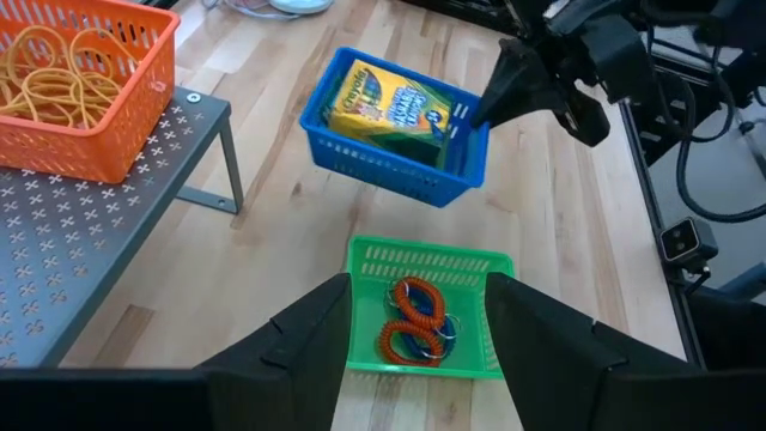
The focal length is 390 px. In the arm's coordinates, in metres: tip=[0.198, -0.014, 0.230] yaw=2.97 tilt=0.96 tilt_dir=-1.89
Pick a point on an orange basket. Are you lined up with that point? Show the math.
Orange basket: at (114, 132)
Spot straight below the gripper: (336, 412)
Offset right in the image ≈ -0.141 m
Offset up in the image ≈ 0.104 m
Image right, in the arm's axes = (cos(yaw), sin(yaw)) = (cos(2.97), sin(2.97)) = (-0.985, 0.171)
Image up, in the arm's axes = (-sin(yaw), cos(yaw)) = (-0.171, -0.985)
Move = offset right · image right + offset up · image up = -0.141 · (-0.985, 0.171) + 0.104 · (-0.171, -0.985) = (0.121, -0.127) m
New position = tip + move = (0.198, -0.014) + (0.121, -0.127) = (0.319, -0.141) m
Length of the move = √(0.121² + (-0.127)²) = 0.175 m
Lined up (within 0.02 m)? 0.175 ≥ 0.02, so no
